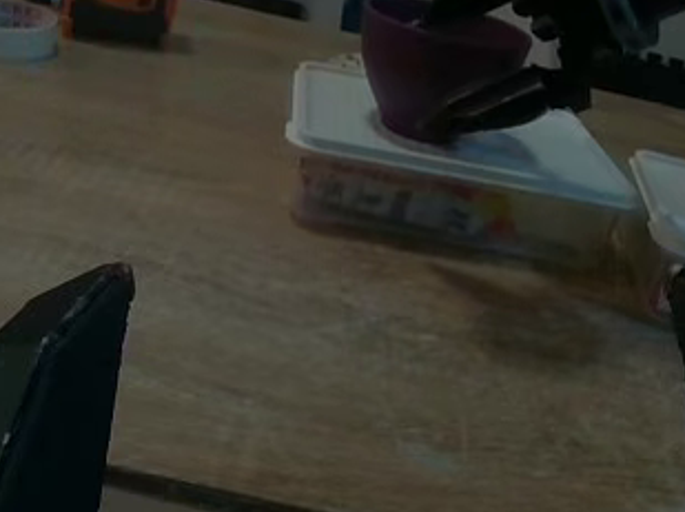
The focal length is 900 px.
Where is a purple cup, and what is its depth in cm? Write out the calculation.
Position in the image: (417, 65)
Edges: (418, 138), (448, 25)
Size in pixels = √((448 − 418)² + (138 − 25)²) = 117 px
Real size ≈ 6.2 cm
Distance from the camera = focal length × real size / size in pixels = 900 × 6.2 / 117 = 47.7 cm
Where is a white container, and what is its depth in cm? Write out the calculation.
Position in the image: (530, 189)
Edges: (289, 139), (635, 194)
Size in pixels = √((635 − 289)² + (194 − 139)²) = 350 px
Real size ≈ 18.5 cm
Distance from the camera = focal length × real size / size in pixels = 900 × 18.5 / 350 = 47.6 cm
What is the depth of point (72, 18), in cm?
65.6
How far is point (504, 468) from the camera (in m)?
0.33
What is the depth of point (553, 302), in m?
0.46
